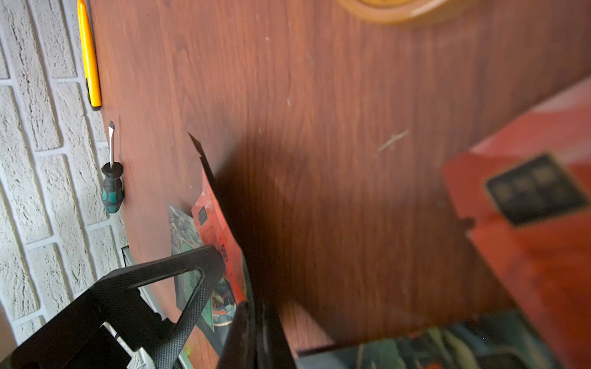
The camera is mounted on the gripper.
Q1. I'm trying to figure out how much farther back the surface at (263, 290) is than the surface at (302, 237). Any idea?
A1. approx. 2.7 cm

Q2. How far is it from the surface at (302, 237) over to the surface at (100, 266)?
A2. approx. 59.4 cm

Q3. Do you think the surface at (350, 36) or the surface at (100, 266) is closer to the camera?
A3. the surface at (350, 36)

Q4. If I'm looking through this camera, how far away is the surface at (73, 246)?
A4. approx. 45.5 cm

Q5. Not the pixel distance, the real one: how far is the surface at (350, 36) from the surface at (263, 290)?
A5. approx. 10.2 cm

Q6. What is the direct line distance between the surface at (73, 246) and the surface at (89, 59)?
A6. approx. 34.7 cm

